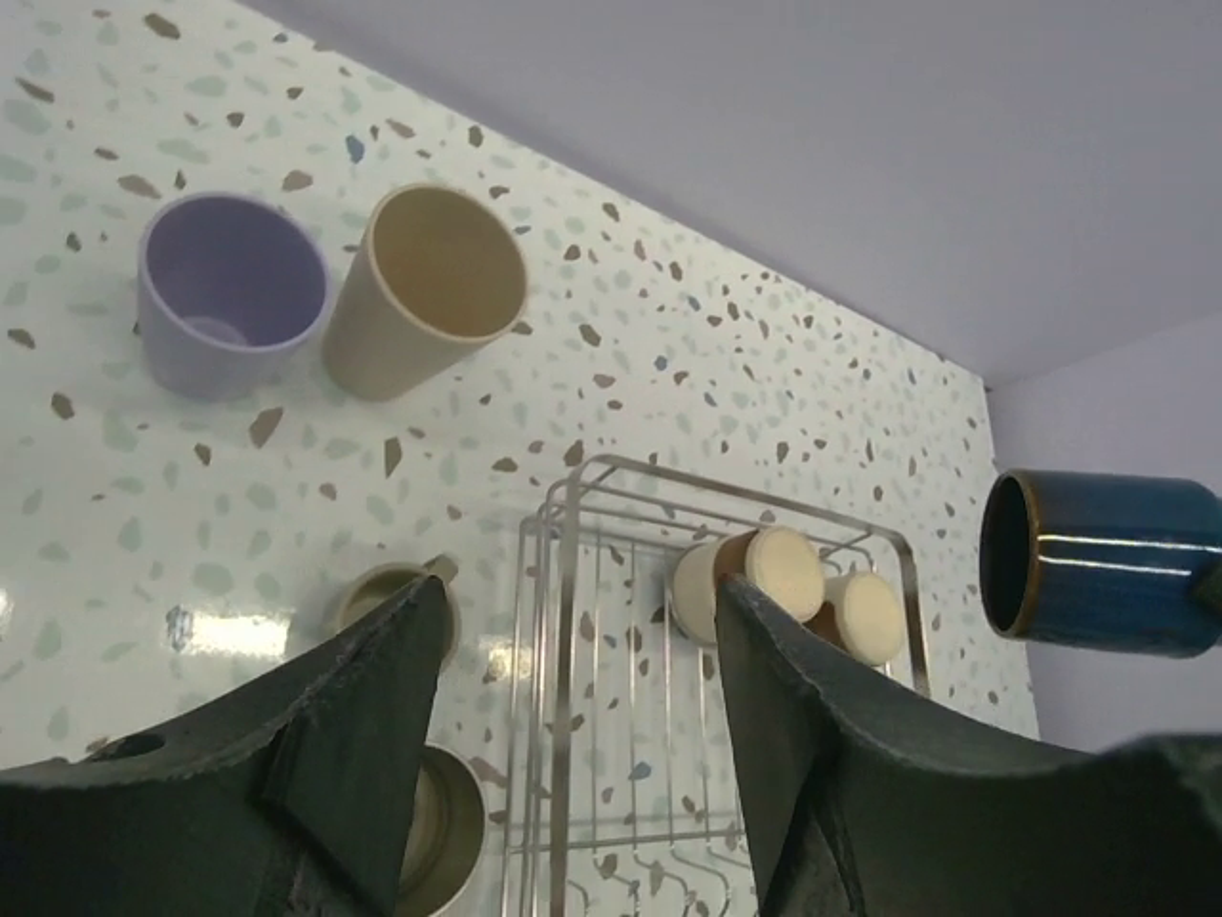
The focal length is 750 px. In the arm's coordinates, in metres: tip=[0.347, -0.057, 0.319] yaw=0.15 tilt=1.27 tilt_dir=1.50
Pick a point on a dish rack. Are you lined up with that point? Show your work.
Dish rack: pixel (621, 822)
Where the gripper would land if lowered straight down: (263, 682)
Error right in the picture ~ 0.231 m
Error up in the picture ~ -0.078 m
Picture right, in the arm's axes = (cos(yaw), sin(yaw)) = (cos(0.15), sin(0.15)) = (0.989, 0.149)
Picture up, in the arm's axes = (-sin(yaw), cos(yaw)) = (-0.149, 0.989)
Move = error right * picture right + error up * picture up = 0.231 * (0.989, 0.149) + (-0.078) * (-0.149, 0.989) = (0.240, -0.043) m
Goal = tip + move = (0.347, -0.057) + (0.240, -0.043) = (0.587, -0.100) m
Distance to move = sqrt(0.240**2 + (-0.043)**2) = 0.244 m
Lined up (within 0.02 m)? 0.244 >= 0.02, so no
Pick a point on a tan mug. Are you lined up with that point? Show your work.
Tan mug: pixel (434, 287)
Where the gripper would land if lowered straight down: (263, 682)
Error right in the picture ~ 0.045 m
Error up in the picture ~ 0.219 m
Picture right, in the arm's axes = (cos(yaw), sin(yaw)) = (cos(0.15), sin(0.15)) = (0.989, 0.149)
Picture up, in the arm's axes = (-sin(yaw), cos(yaw)) = (-0.149, 0.989)
Move = error right * picture right + error up * picture up = 0.045 * (0.989, 0.149) + 0.219 * (-0.149, 0.989) = (0.012, 0.223) m
Goal = tip + move = (0.347, -0.057) + (0.012, 0.223) = (0.359, 0.166) m
Distance to move = sqrt(0.012**2 + 0.223**2) = 0.223 m
Lined up (within 0.02 m)? 0.223 >= 0.02, so no
